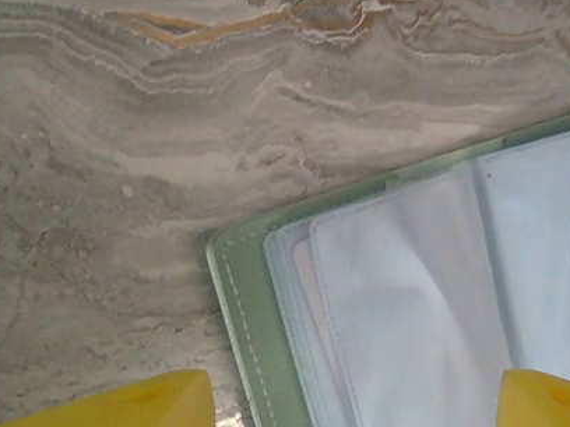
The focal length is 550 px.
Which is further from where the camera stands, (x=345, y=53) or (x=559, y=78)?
(x=559, y=78)

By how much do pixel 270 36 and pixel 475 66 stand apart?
0.07m

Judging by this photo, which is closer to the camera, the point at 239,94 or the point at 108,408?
the point at 108,408

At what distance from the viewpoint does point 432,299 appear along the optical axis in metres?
0.16

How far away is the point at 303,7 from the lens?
144 mm

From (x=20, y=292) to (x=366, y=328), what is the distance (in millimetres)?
84

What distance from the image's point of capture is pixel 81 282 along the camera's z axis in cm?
12.5

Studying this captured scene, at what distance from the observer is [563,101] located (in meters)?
0.19

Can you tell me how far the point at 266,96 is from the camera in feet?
0.46

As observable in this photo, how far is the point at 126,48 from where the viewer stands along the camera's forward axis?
0.416 ft

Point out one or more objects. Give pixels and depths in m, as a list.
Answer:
- open holder (454, 321): 0.161 m

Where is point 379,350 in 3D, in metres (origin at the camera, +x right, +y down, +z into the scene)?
(0.027, 0.039, 0.153)

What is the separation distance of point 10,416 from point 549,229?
6.26 inches

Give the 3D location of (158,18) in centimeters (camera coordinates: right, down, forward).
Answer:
(-2.9, -4.5, 12.9)

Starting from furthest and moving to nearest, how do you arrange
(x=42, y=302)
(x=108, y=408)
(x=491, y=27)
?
(x=491, y=27)
(x=42, y=302)
(x=108, y=408)

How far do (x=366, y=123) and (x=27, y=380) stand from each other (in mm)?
102

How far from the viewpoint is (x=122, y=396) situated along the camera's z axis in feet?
0.27

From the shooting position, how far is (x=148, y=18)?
0.13 metres
